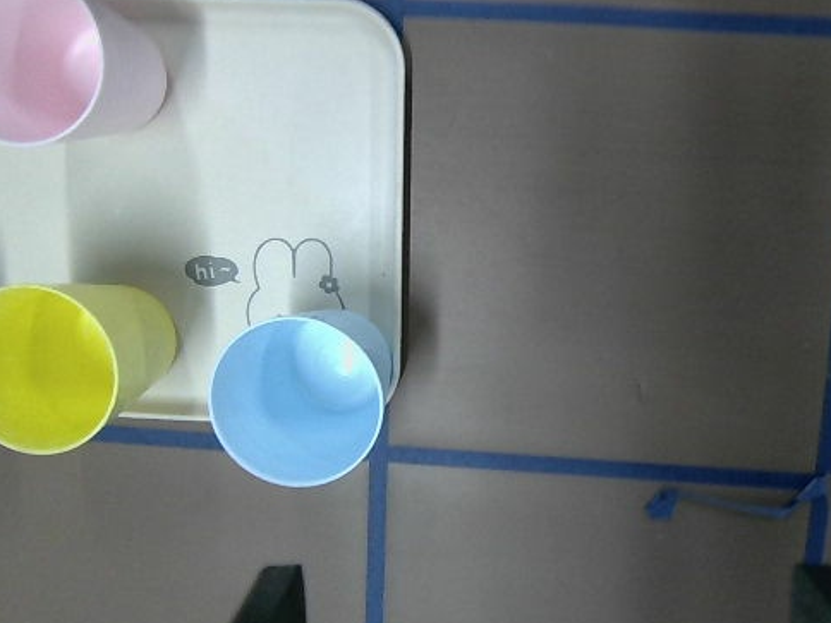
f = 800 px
Operator: What advance is still needed to bring the fingertips level with the cup @ <48, 359>? A rough figure will do. Reply in plain English.
Robot: 0.24 m or so.
Operator: Relative to my fingertips, how far to the side is the cup @ <48, 359>? A rough figure will do. Reply in plain English.
Robot: For the cup @ <48, 359>: 0.24 m left.
